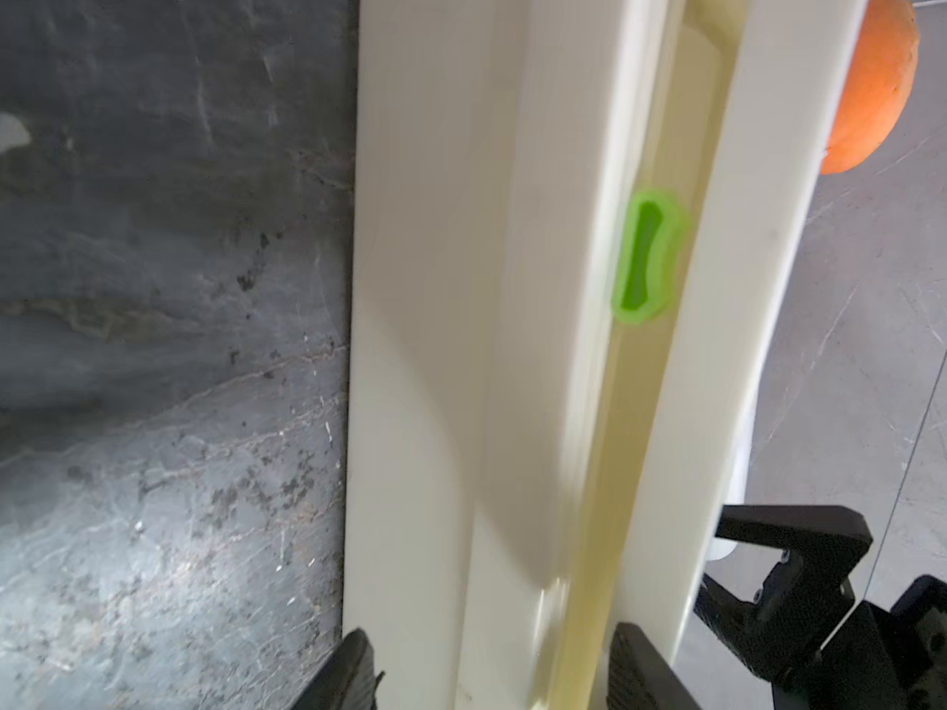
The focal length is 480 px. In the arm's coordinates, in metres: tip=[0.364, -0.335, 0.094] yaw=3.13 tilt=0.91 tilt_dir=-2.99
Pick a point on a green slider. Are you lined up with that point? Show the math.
Green slider: pixel (647, 267)
Going straight down, the gripper lands at: (291, 520)
Offset right in the picture: about 0.026 m
Offset up in the picture: about 0.070 m
Picture right, in the arm's axes = (cos(yaw), sin(yaw)) = (cos(3.13), sin(3.13)) = (-1.000, 0.012)
Picture up, in the arm's axes = (-sin(yaw), cos(yaw)) = (-0.012, -1.000)
Move = offset right * picture right + offset up * picture up = 0.026 * (-1.000, 0.012) + 0.070 * (-0.012, -1.000) = (-0.027, -0.070) m
Target = tip + move = (0.364, -0.335) + (-0.027, -0.070) = (0.337, -0.405) m
Length of the move = sqrt((-0.027)^2 + (-0.070)^2) = 0.075 m
Lined up (within 0.02 m)? 0.075 >= 0.02, so no
